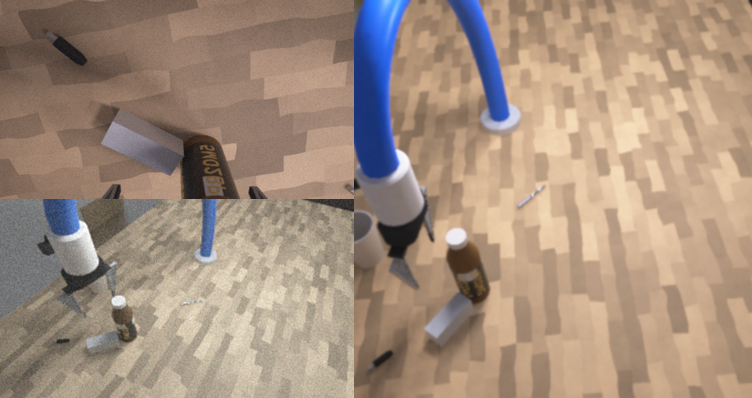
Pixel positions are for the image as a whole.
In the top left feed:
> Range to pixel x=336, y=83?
24.3 centimeters
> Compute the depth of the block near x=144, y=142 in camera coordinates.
22.9 centimeters
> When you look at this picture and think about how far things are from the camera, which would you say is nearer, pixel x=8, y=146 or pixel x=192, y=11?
pixel x=192, y=11
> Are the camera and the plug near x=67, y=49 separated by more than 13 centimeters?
yes
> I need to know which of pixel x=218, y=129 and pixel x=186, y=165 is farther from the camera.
pixel x=218, y=129
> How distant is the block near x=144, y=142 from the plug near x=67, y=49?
11.6 centimeters
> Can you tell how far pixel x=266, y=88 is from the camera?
24.5 centimeters
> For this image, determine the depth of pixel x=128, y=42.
22.7 centimeters
